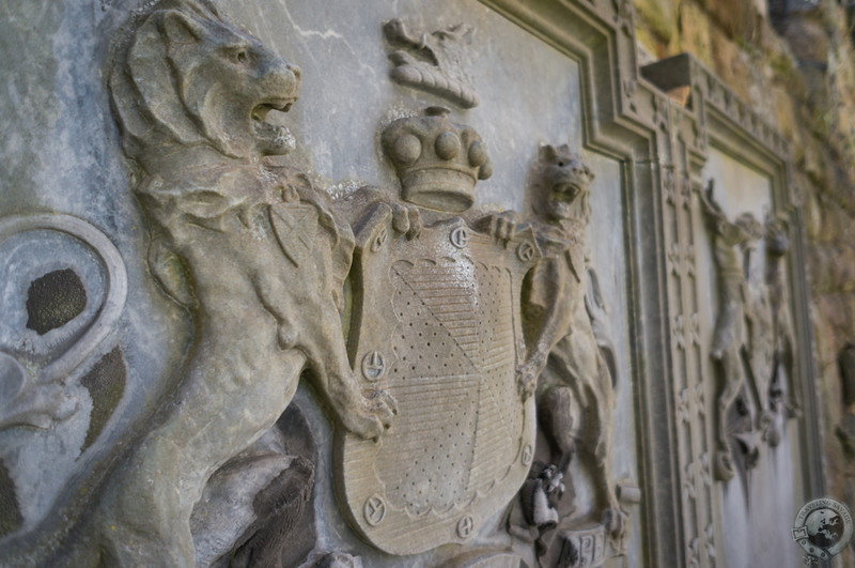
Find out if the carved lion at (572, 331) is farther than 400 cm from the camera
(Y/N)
N.
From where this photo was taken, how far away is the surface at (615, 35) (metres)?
2.023 m.
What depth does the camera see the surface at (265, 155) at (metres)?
1.268 m.
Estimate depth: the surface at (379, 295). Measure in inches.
54.8 in.
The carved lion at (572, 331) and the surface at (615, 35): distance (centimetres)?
68.0 cm.
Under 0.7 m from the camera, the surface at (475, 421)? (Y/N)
N.
